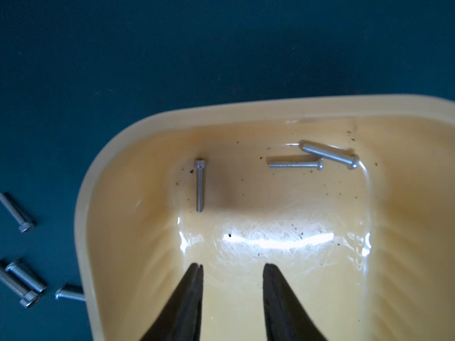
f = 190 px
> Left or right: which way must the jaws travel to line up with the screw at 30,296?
left
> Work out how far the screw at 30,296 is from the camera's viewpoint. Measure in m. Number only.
0.167
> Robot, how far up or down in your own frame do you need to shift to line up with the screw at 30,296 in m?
0.082 down
